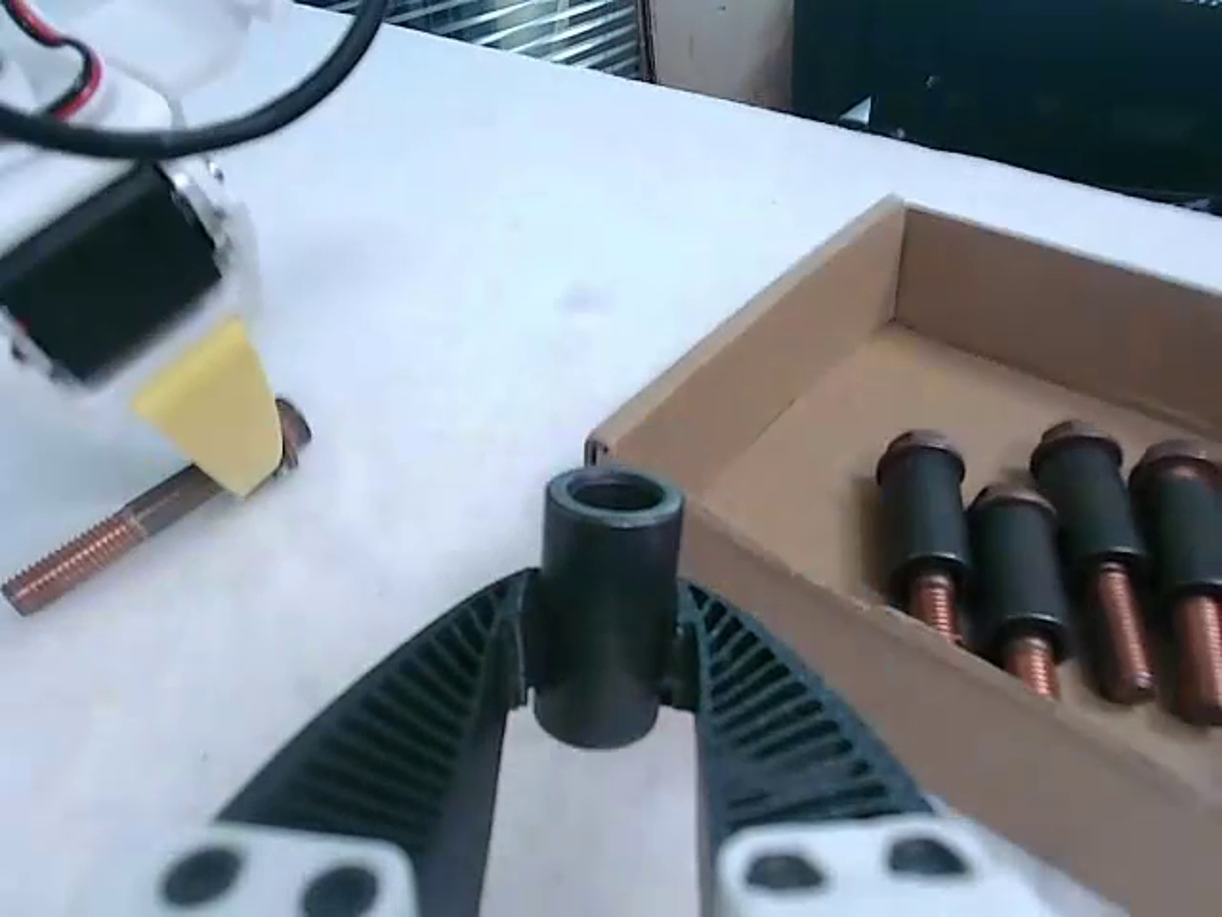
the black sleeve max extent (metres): 0.04
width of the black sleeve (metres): 0.02
